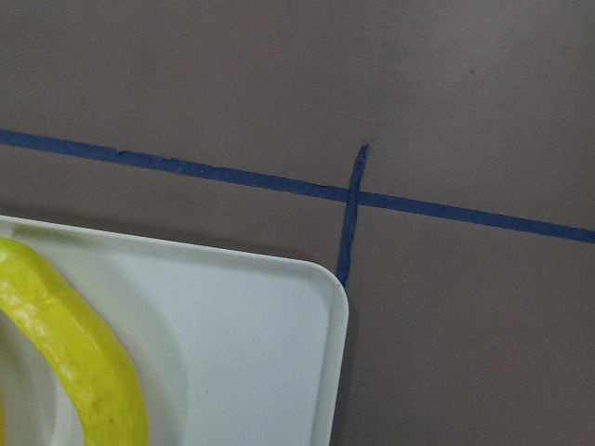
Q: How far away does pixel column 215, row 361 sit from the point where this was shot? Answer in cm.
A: 29.2 cm
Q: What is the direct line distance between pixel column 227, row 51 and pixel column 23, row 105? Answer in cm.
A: 14.1 cm
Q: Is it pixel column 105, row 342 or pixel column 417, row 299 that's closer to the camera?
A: pixel column 105, row 342
